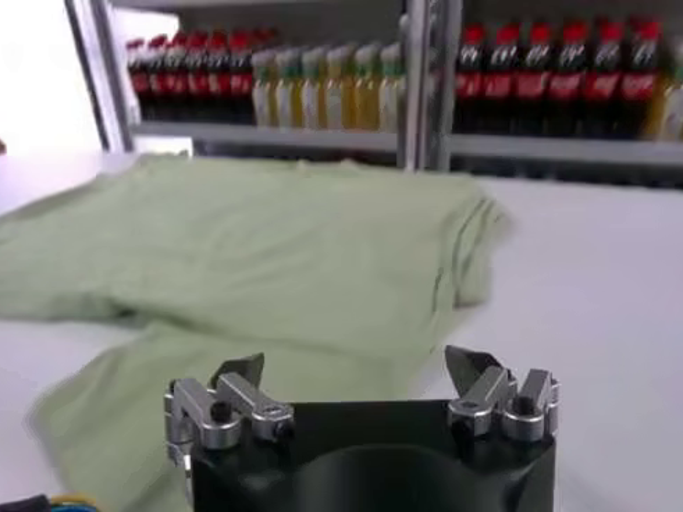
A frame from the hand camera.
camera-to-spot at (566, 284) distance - 13.2 inches.
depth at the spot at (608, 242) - 14.8 inches.
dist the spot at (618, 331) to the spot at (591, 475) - 4.4 inches.
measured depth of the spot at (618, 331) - 11.6 inches.
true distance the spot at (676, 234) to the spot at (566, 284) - 5.3 inches.
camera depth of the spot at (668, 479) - 8.4 inches.
